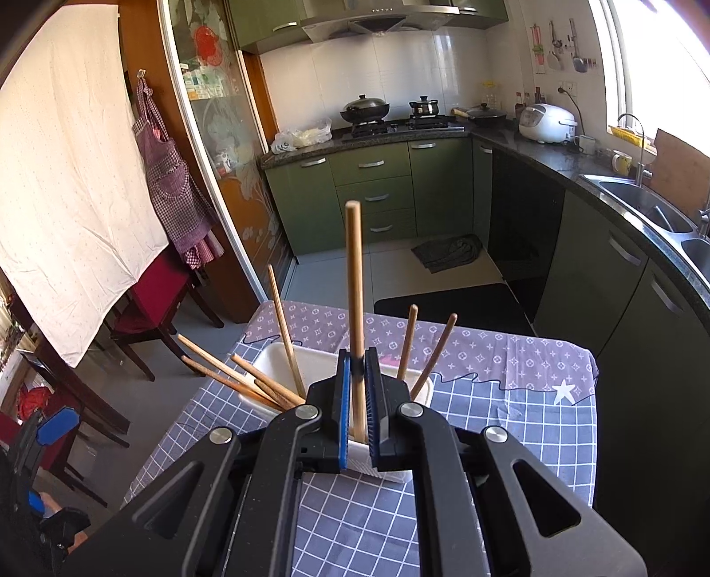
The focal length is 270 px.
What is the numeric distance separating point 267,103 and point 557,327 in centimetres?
219.7

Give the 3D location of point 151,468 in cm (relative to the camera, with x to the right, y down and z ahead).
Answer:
(-32.3, 28.0, 27.8)

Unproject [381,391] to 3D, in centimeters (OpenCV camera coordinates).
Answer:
(1.0, 3.4, 8.9)

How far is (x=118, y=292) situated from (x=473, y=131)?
1.927m

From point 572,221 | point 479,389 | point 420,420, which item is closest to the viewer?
point 420,420

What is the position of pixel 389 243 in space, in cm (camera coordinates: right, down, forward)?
(25.5, -34.2, 186.2)

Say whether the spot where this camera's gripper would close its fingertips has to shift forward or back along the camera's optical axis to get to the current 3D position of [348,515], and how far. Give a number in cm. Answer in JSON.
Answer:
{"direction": "forward", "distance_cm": 9.6}

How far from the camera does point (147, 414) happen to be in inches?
45.23

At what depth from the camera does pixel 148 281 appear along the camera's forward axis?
1012 mm

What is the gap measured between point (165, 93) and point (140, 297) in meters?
0.908

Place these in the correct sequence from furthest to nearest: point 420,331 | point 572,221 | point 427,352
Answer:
1. point 572,221
2. point 420,331
3. point 427,352

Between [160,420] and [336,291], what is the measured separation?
4.347ft

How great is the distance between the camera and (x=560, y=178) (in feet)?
2.120

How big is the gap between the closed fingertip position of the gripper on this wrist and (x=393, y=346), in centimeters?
27.6

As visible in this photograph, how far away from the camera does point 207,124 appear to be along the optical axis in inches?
37.52

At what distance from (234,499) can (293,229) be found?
1.829 meters

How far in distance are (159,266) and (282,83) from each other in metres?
1.533

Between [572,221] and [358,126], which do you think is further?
[358,126]

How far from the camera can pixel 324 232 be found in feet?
5.905

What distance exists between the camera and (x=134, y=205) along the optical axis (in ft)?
2.723

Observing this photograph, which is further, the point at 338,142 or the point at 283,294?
the point at 283,294

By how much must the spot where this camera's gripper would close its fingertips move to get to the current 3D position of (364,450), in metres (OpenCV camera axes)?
(0.007, 0.064, 0.025)

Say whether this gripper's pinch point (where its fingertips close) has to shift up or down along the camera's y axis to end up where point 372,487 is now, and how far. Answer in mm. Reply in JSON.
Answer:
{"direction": "down", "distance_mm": 180}

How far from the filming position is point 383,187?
157.2cm

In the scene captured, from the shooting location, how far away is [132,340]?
3.631ft

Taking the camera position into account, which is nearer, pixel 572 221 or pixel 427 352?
pixel 427 352

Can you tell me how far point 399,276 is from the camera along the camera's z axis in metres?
1.665
